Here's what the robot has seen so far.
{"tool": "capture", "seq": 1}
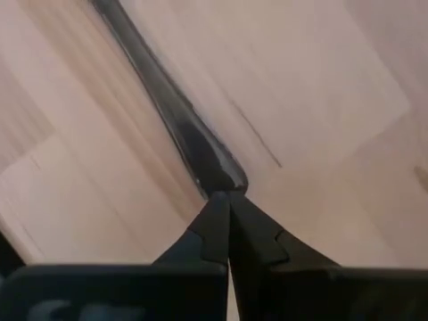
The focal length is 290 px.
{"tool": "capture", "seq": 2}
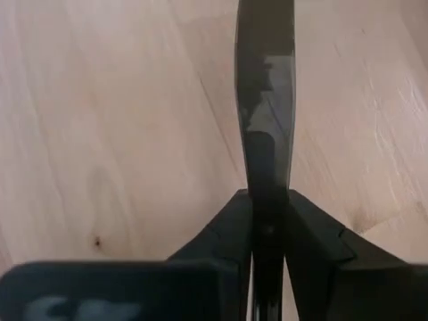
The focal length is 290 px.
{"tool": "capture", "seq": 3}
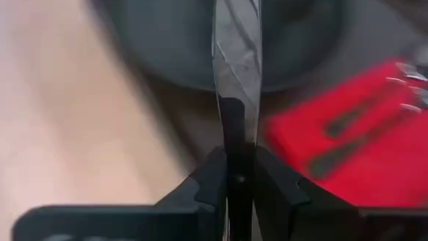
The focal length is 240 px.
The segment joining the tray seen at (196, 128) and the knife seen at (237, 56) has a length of 12.6 centimeters.
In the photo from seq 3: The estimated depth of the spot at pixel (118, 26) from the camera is 22.1 centimeters.
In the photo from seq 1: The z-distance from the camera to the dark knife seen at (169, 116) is 12.7 centimeters.
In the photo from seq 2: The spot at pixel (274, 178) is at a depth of 9.6 centimeters.
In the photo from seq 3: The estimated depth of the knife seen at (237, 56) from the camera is 9.8 centimeters.
